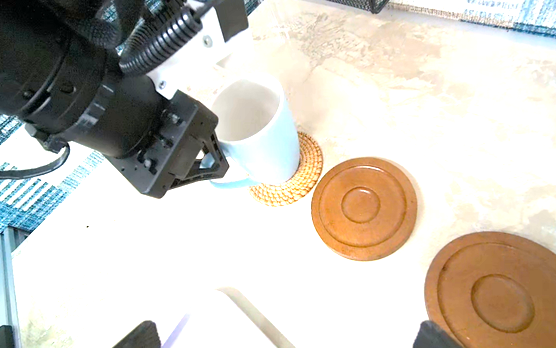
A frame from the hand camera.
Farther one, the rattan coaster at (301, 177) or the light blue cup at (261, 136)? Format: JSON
{"result": "rattan coaster"}
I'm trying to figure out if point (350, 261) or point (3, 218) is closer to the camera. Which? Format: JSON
{"result": "point (350, 261)"}
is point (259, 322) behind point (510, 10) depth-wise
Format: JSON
{"result": false}
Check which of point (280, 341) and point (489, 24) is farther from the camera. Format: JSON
{"result": "point (489, 24)"}
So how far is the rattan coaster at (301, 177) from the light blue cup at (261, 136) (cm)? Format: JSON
{"result_cm": 9.8}
